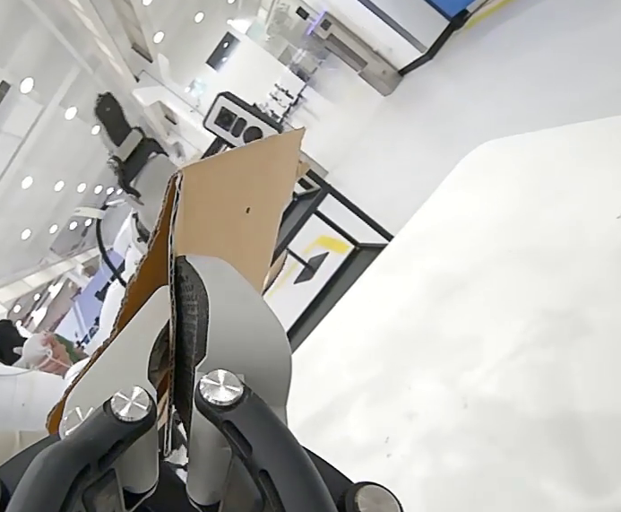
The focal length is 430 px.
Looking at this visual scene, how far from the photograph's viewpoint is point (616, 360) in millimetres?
364

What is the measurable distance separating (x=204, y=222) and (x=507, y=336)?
0.397 meters

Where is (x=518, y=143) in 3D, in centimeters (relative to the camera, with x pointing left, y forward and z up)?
(-28.5, 70.3, 15.9)

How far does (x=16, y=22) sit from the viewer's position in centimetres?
348.8

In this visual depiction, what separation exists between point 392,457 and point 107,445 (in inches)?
17.57

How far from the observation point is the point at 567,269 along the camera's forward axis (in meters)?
0.464

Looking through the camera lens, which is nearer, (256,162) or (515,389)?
(256,162)

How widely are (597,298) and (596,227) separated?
8.8cm

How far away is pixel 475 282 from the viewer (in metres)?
0.562

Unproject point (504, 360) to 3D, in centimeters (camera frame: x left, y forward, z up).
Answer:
(-17.3, 44.8, -9.8)

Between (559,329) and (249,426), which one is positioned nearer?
(249,426)

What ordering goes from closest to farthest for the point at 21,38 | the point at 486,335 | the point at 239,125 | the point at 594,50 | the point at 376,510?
the point at 376,510 → the point at 239,125 → the point at 486,335 → the point at 594,50 → the point at 21,38

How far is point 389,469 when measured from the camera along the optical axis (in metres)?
0.454

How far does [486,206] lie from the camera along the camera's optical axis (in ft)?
2.155

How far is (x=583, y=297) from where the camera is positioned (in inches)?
16.89

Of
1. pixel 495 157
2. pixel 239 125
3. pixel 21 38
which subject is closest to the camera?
pixel 239 125

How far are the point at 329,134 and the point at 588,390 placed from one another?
490.2 cm

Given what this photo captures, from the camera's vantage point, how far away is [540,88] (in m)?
2.355

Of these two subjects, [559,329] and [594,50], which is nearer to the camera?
[559,329]

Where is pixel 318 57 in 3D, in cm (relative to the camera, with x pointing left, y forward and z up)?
(-3.9, 520.9, 227.4)

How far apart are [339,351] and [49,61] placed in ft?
16.486

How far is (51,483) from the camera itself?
58 mm

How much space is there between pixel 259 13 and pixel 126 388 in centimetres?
630.1
